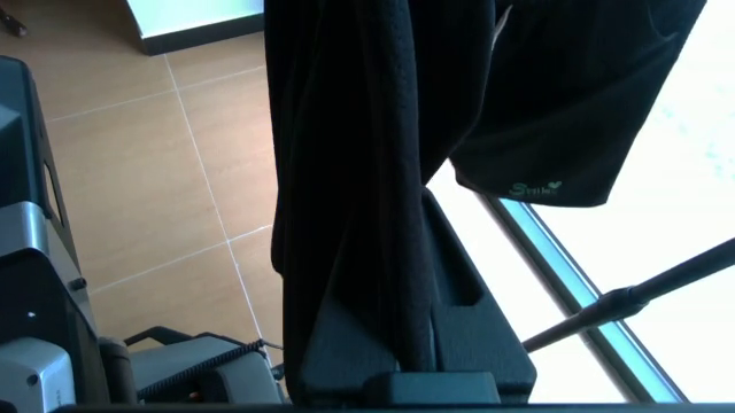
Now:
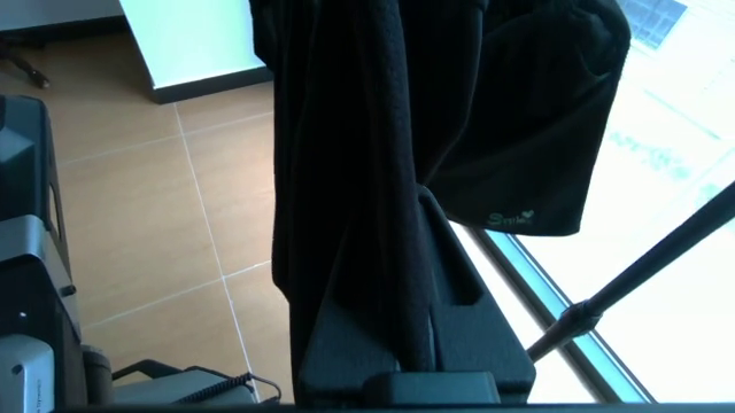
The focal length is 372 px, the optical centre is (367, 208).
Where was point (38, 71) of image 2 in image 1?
[12, 17]
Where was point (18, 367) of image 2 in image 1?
[34, 377]
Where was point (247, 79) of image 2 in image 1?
[246, 27]
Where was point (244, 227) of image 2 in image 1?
[246, 189]
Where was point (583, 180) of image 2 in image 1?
[621, 153]
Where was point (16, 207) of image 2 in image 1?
[9, 192]
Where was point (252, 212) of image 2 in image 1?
[253, 173]
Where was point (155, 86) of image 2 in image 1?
[143, 35]
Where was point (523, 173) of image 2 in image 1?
[556, 144]
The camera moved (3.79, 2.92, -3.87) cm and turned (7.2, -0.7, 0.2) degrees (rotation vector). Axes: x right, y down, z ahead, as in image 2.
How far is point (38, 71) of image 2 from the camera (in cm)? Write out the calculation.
Match in image 1: (12, 17)
Lens distortion: too large to triangulate
Estimated depth ≈ 169.1 cm
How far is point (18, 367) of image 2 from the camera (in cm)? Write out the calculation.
Match in image 1: (34, 377)
Lens distortion: too large to triangulate
Estimated depth ≈ 28.8 cm
